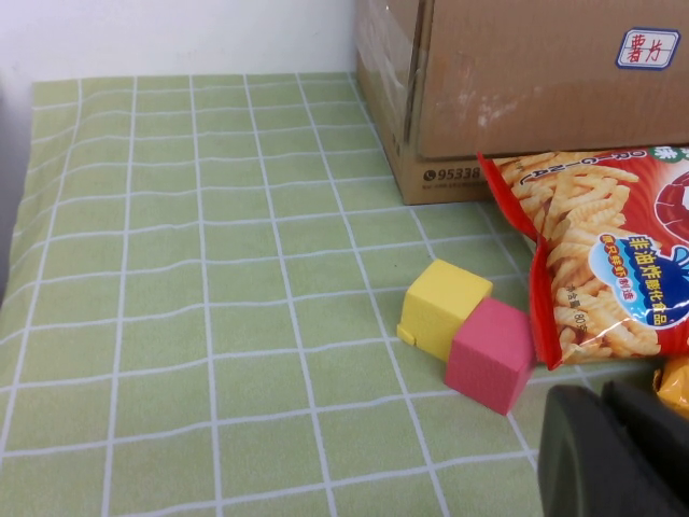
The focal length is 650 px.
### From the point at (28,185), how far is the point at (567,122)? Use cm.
39.5 centimetres

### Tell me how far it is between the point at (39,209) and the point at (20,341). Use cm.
13.7 centimetres

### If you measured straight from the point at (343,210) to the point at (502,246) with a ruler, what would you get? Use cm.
11.3 centimetres

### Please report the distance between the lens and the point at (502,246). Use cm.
44.2 centimetres

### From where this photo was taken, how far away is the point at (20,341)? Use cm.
36.0 centimetres

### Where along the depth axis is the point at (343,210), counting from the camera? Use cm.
46.6 centimetres

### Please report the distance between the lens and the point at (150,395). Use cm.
33.6 centimetres

